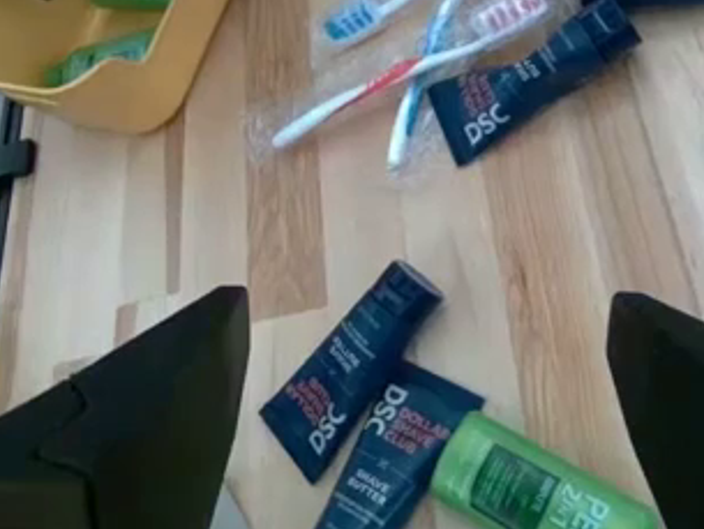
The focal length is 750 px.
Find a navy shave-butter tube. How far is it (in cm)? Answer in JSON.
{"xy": [315, 410], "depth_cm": 34.0}
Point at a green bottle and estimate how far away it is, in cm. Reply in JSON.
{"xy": [529, 497], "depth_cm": 27.5}
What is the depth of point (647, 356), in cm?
9.3
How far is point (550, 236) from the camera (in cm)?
33.8
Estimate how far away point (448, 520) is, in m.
0.31
